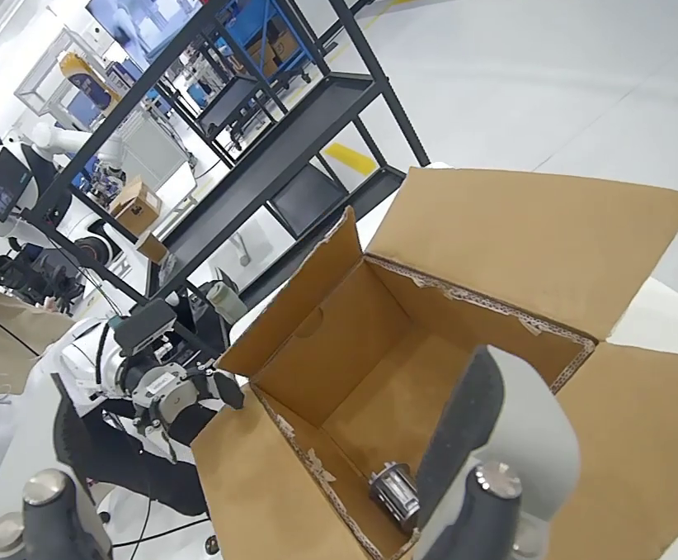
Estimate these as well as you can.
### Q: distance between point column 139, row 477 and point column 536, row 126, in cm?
Approximately 187.1cm.

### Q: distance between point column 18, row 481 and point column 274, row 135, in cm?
Approximately 122.3cm.

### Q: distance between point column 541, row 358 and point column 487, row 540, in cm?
Approximately 35.7cm.

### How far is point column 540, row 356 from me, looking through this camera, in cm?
Approximately 38.3cm.

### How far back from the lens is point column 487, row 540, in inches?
Approximately 2.6in.

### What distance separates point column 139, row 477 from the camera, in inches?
Approximately 35.0in.

